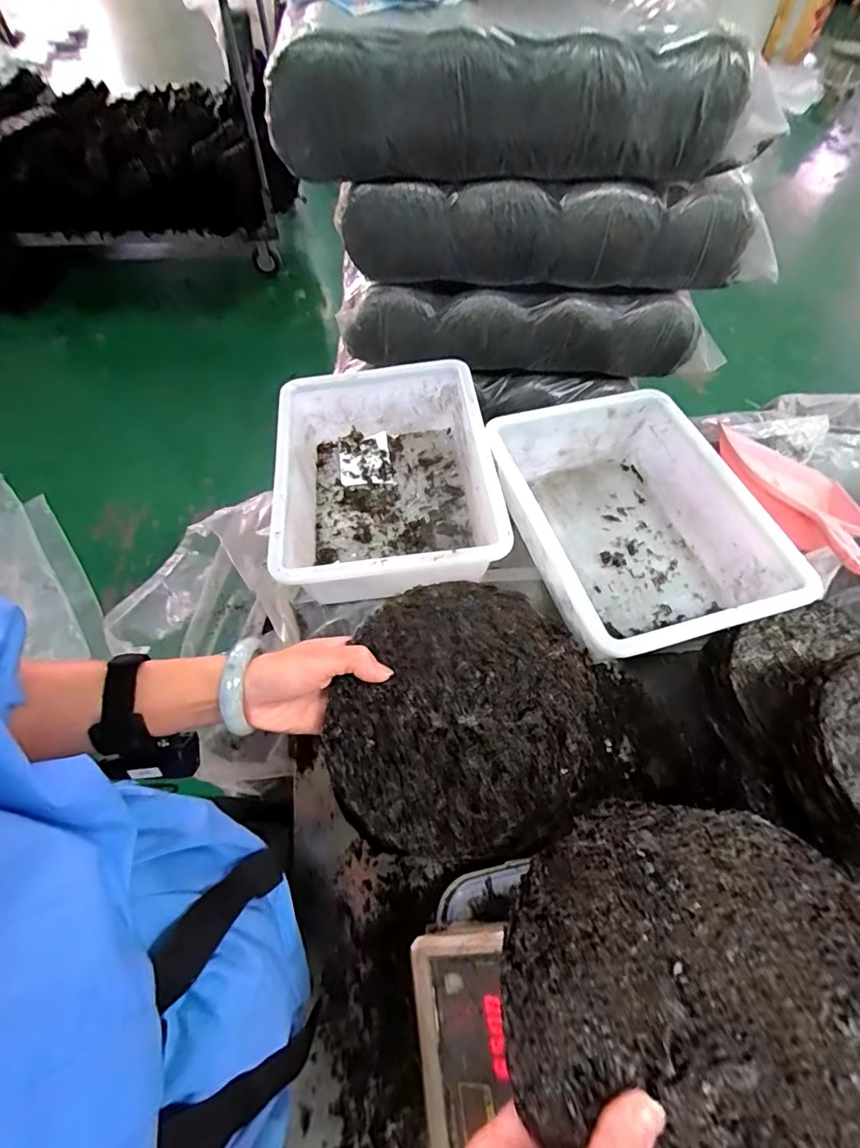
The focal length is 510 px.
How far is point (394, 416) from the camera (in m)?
0.644
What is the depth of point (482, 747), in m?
0.386
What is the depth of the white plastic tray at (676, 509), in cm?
67.0
